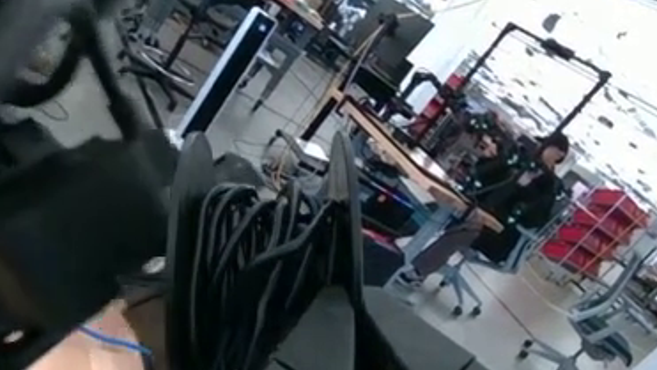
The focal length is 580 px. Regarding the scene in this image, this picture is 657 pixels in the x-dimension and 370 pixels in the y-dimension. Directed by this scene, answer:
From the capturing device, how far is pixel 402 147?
330.2 cm

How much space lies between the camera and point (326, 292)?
9.8 cm

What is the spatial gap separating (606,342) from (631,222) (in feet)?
4.129

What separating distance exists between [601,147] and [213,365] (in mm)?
5184

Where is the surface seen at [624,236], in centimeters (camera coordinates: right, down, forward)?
(233.9, 41.4, 463.8)

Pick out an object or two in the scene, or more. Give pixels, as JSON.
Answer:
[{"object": "cord", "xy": [261, 319]}]

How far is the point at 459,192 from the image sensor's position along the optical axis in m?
3.322

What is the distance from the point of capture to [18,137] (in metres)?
0.177

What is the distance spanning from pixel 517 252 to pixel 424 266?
0.617 m

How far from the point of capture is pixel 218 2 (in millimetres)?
3614

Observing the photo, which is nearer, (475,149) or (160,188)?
(160,188)

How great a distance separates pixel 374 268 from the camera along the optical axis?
9.671 ft

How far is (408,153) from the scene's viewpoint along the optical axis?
327.1cm

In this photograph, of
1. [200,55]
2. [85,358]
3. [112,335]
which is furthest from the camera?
[200,55]

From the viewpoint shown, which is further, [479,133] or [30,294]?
[479,133]

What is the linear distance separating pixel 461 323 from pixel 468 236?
0.713m

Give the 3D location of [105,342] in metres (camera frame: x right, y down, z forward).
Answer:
(-0.203, 0.143, 0.499)

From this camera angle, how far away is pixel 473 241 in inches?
139.08
